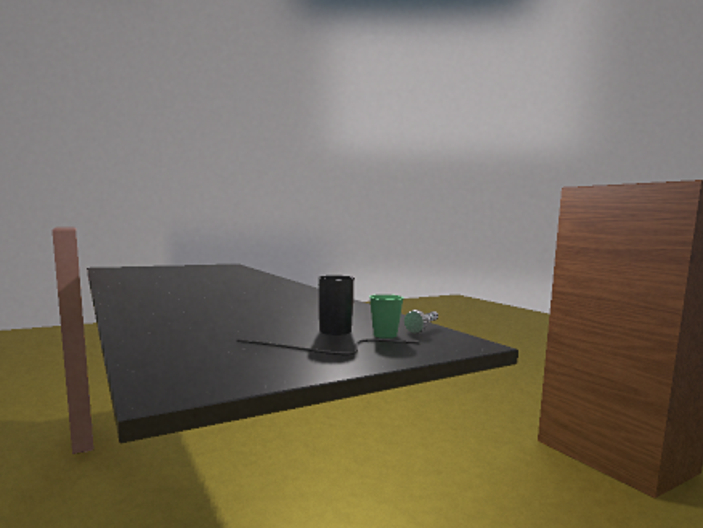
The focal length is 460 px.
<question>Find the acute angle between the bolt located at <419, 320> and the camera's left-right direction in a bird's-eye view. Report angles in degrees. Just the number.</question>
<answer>52</answer>
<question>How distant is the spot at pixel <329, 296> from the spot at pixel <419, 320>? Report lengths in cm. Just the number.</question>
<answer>19</answer>
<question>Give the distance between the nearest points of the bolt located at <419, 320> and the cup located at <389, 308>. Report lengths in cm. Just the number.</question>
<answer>3</answer>
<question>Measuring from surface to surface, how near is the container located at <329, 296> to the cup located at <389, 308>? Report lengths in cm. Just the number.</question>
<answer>3</answer>
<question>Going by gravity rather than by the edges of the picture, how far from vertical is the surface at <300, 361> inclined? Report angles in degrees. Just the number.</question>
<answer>90</answer>
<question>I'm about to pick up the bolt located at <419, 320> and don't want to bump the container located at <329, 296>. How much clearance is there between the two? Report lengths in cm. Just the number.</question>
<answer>11</answer>
